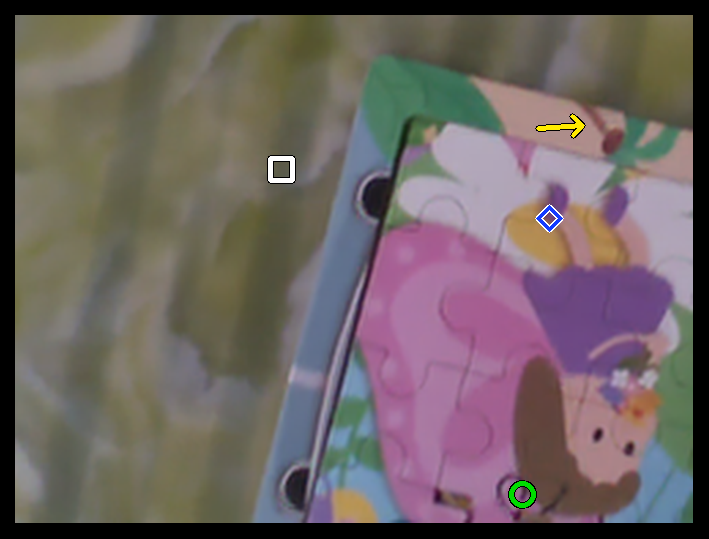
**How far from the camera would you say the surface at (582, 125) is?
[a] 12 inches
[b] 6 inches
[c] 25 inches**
[a]

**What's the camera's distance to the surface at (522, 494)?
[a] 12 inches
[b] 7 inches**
[a]

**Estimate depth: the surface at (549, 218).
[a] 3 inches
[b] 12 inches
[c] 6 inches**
[b]

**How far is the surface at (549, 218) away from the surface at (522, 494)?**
3 inches

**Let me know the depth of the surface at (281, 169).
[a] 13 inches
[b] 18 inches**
[a]

